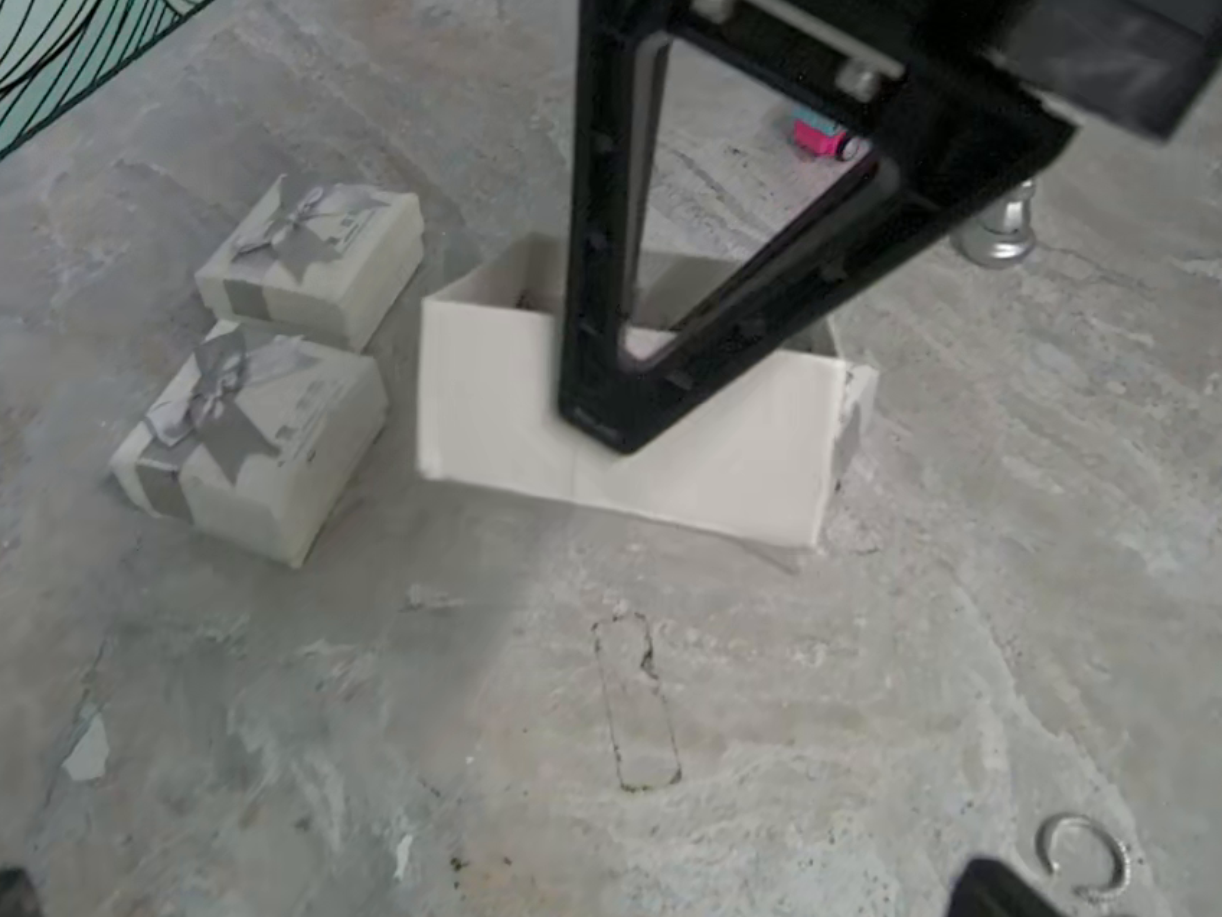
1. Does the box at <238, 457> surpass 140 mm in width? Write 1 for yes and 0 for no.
0
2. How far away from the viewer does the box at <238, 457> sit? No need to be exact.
352 mm or so.
